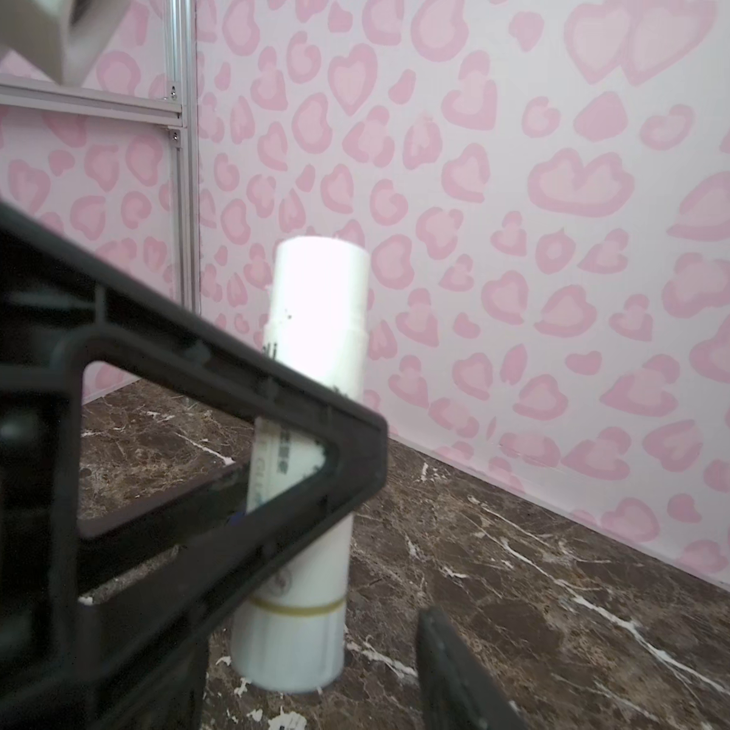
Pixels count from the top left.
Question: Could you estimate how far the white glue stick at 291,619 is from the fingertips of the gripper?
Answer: 1.1cm.

